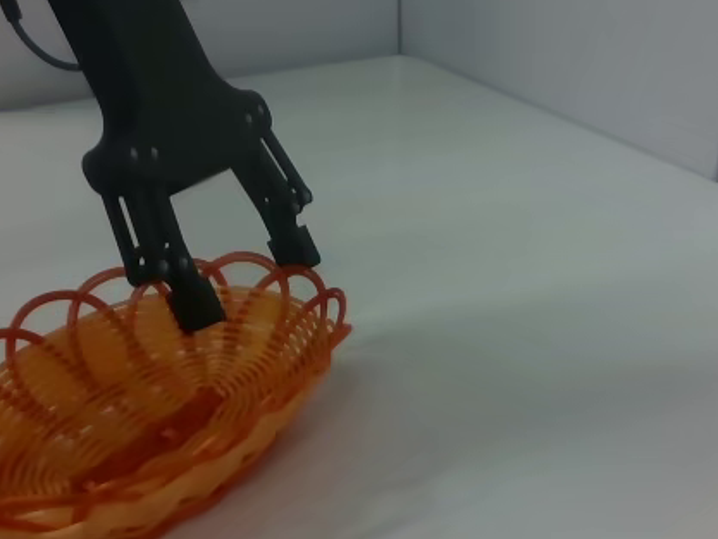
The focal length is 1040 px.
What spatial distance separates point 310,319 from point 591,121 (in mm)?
385

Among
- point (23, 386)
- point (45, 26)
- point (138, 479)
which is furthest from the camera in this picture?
point (45, 26)

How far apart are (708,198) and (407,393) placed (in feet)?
0.872

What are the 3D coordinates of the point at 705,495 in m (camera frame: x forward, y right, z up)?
(0.355, 0.117, -0.076)

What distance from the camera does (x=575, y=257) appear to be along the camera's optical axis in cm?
53.2

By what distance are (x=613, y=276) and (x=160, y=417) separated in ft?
0.781

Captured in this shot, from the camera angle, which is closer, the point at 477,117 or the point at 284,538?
the point at 284,538

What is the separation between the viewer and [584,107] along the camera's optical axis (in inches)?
28.25

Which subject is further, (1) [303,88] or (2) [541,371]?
(1) [303,88]

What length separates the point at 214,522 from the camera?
34.9cm

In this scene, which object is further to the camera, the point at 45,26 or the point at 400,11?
the point at 400,11

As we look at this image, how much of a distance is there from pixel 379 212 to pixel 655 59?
198 mm

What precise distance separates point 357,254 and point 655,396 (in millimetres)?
188

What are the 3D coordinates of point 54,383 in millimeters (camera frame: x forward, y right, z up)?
(382, -112, -42)

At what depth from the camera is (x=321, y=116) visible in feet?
2.536

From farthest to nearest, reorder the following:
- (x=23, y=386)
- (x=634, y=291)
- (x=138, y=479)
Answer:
1. (x=634, y=291)
2. (x=23, y=386)
3. (x=138, y=479)

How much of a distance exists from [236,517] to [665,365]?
7.52 inches

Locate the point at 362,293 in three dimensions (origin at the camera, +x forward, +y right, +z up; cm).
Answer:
(50.4, 0.2, -1.2)

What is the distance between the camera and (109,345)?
39.6cm

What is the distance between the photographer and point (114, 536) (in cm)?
32.5

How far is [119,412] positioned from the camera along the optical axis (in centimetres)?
38.8

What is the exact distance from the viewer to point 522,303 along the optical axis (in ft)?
1.596

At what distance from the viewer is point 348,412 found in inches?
16.09
